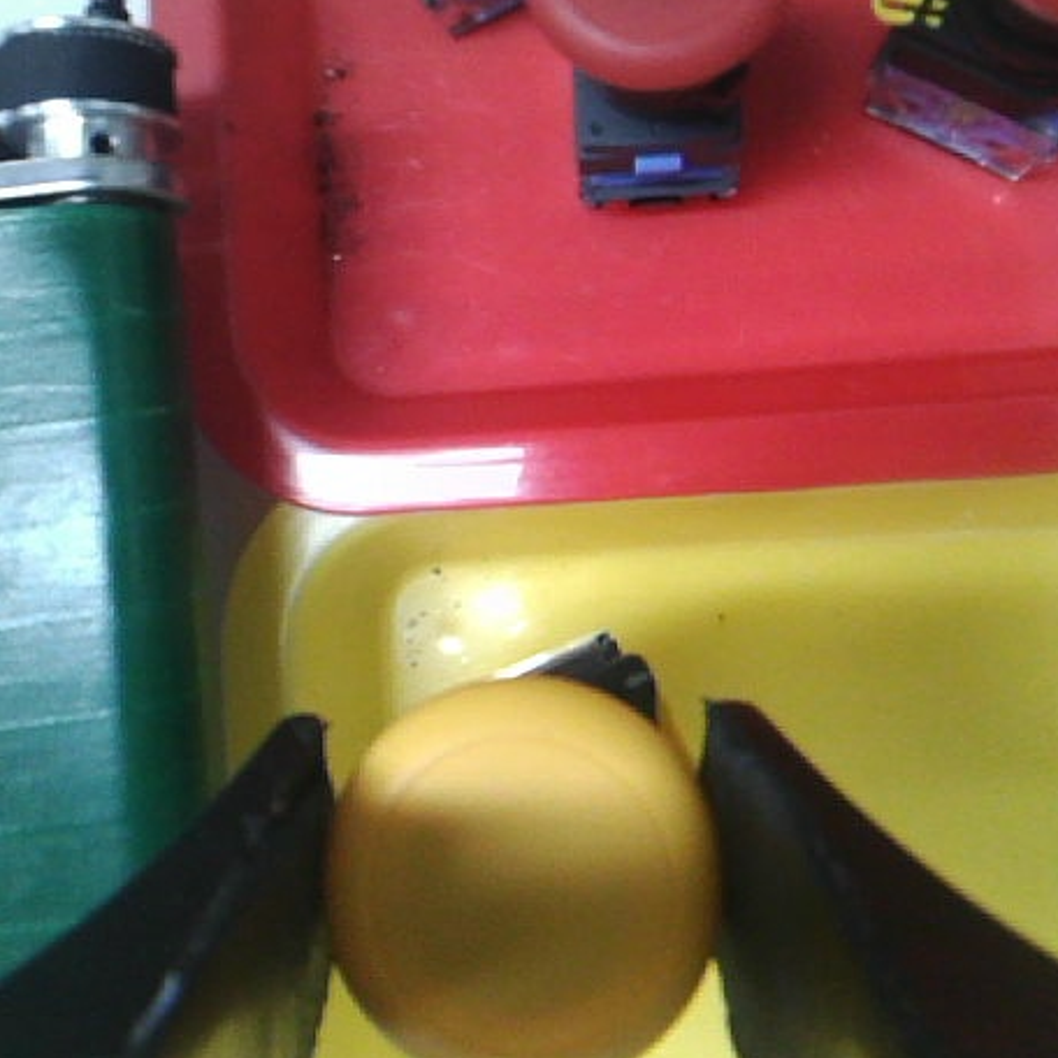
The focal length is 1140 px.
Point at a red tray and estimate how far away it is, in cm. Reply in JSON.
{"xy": [432, 330], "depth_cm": 23.3}
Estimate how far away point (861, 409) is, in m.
0.196
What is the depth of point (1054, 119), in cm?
20.1
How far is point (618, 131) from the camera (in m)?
0.193
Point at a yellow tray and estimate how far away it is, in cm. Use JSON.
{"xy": [1015, 664], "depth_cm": 22.3}
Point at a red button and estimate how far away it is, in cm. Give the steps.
Position in the image: (639, 22)
Opposite edges: (541, 24), (776, 24)
Size in pixels = 776 − 541 = 235 px
Physical size ≈ 3.2 cm
Distance = focal length × physical size / size in pixels = 1140 × 3.2 / 235 = 15.5 cm
